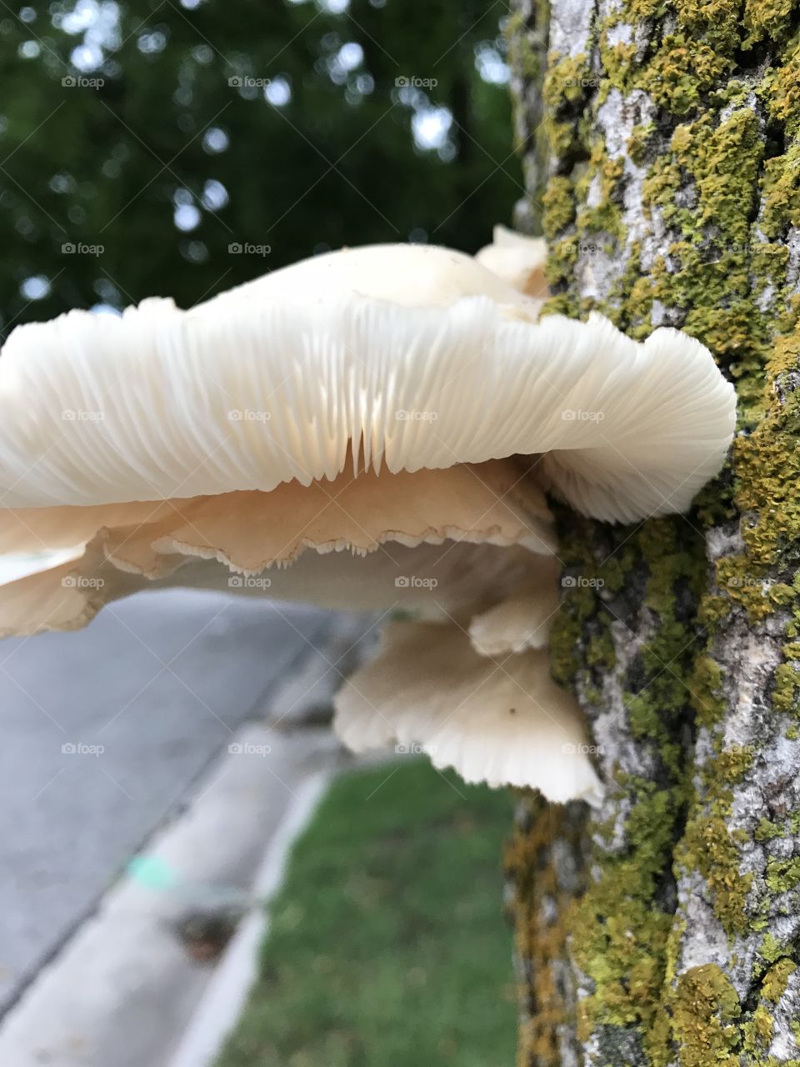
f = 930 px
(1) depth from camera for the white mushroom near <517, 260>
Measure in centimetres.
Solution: approx. 28.5 centimetres
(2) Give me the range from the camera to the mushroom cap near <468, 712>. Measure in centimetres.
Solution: approx. 23.2 centimetres
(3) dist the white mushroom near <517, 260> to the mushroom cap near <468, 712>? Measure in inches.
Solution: approx. 5.5 inches
